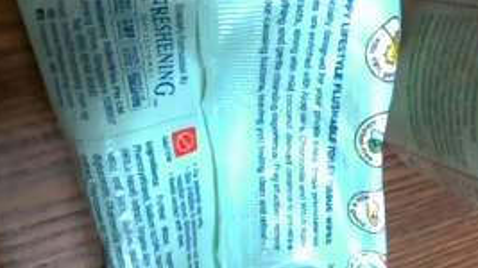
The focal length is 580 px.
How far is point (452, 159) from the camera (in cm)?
12.7
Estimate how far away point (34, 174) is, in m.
0.126
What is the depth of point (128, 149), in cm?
10.8
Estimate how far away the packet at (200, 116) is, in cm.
11.1
